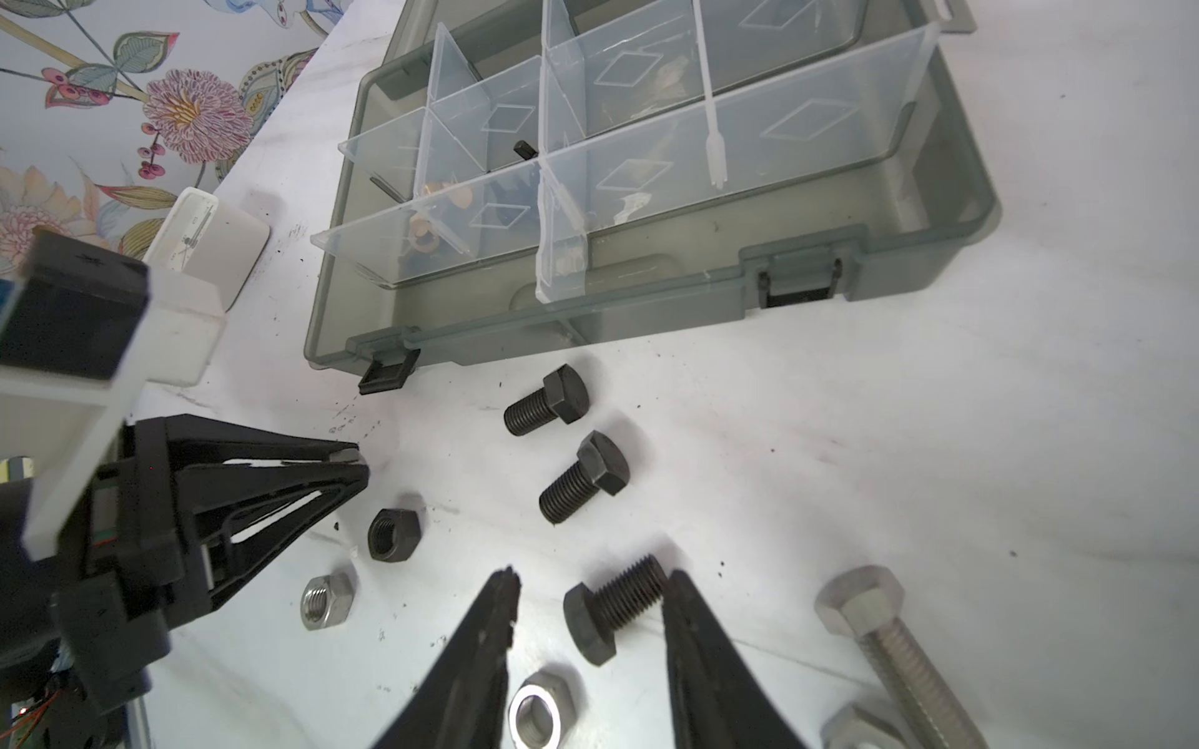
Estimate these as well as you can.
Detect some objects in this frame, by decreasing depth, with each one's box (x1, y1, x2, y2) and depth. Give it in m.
1. black hex nut: [368, 509, 422, 562]; 0.227 m
2. black hex bolt: [504, 365, 590, 436]; 0.188 m
3. gray plastic organizer box: [305, 0, 1000, 393]; 0.175 m
4. black hex bolt: [539, 431, 629, 524]; 0.172 m
5. black hex bolt: [563, 555, 666, 666]; 0.157 m

